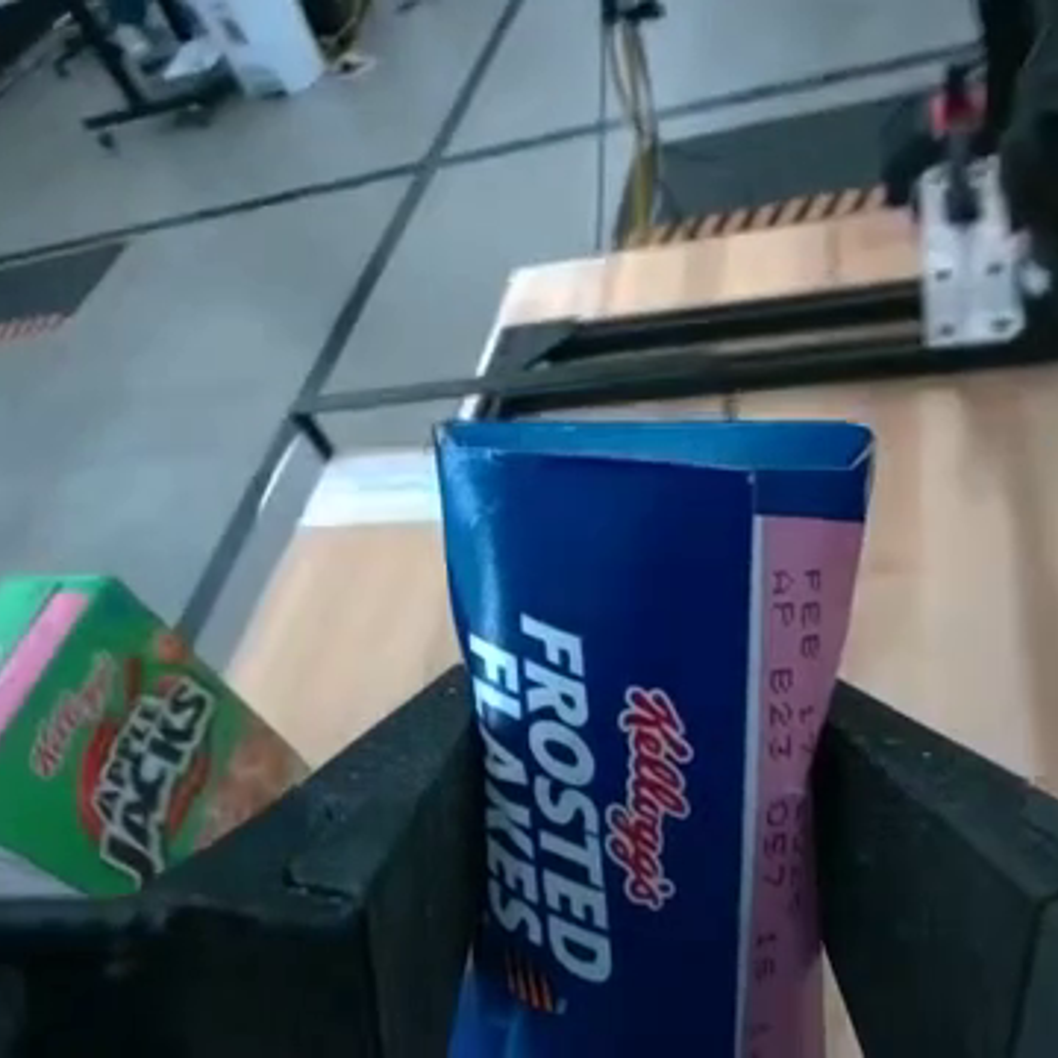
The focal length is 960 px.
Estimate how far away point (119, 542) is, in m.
2.213
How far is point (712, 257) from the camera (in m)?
0.718
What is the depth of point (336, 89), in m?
3.617
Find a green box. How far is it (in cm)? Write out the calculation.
Position in the image: (80, 750)
Edge pixels: (23, 856), (178, 639)
Size in the image = sqrt((178 - 23)^2 + (856 - 639)^2) = 267 px
Actual size: about 6.9 cm
Depth = focal length * actual size / size in the image = 960 * 6.9 / 267 = 24.8 cm
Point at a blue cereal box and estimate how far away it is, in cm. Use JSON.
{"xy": [648, 539], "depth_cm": 8.0}
